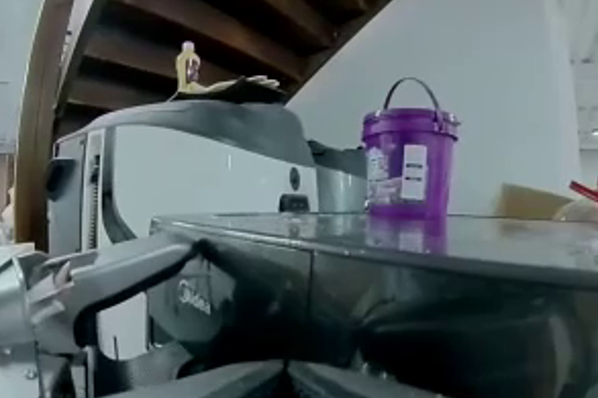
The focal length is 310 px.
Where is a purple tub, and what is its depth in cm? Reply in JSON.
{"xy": [409, 141], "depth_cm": 45.2}
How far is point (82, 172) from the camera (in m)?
0.61
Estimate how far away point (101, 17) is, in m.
1.02
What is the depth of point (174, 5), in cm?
112.1
